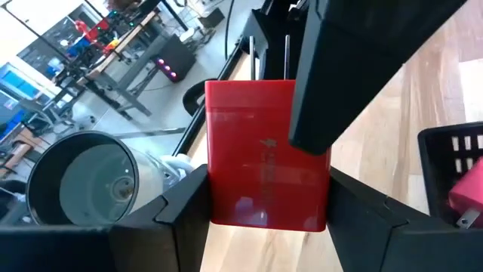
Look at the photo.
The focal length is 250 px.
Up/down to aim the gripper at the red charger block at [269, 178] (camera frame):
Up.
